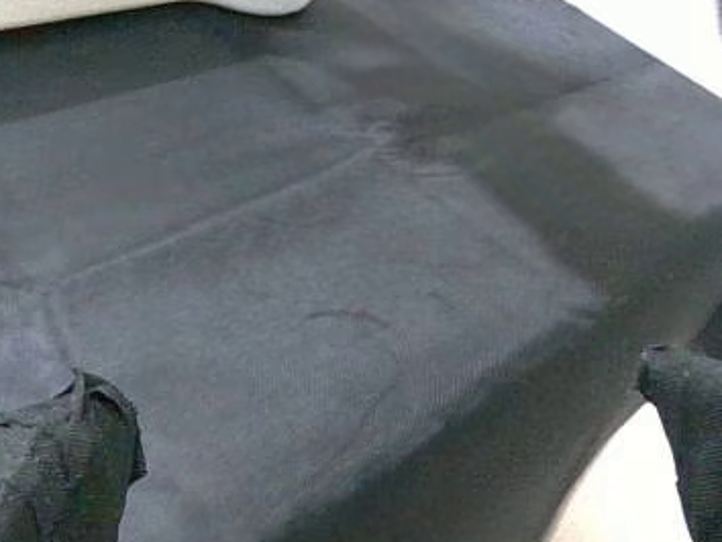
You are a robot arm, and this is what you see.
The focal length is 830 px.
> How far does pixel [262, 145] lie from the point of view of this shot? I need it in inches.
12.1
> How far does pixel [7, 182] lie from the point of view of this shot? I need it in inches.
9.8
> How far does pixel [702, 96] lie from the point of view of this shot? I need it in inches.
18.9
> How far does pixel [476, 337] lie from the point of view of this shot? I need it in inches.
10.4
